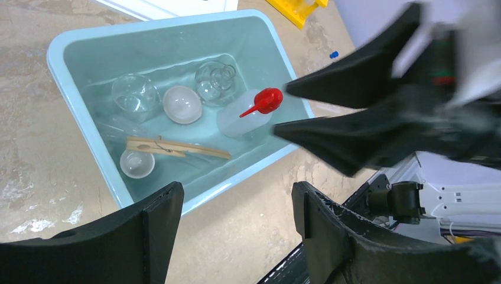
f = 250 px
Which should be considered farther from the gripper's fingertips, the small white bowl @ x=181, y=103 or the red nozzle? small white bowl
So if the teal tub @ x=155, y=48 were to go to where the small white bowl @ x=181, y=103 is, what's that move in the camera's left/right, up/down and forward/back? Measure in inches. right by 0.4, down by 2.3, forward by 3.4
